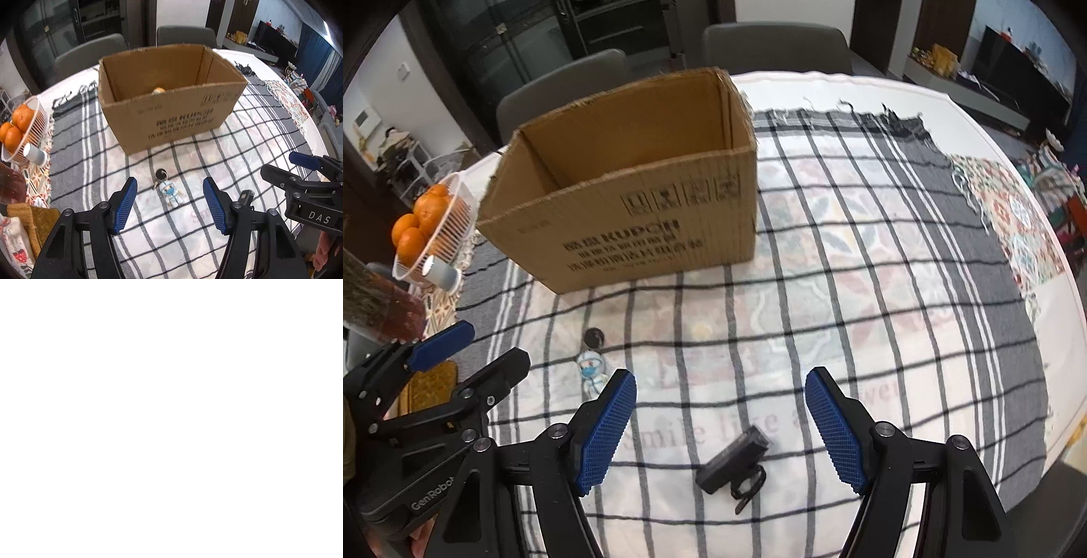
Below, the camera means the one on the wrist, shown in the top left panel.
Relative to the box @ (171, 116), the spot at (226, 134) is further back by 112 mm.
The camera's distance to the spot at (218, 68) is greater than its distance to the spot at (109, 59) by 40 mm.
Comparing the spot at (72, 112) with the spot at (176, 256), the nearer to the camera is the spot at (176, 256).
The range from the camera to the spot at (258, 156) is 283 mm.
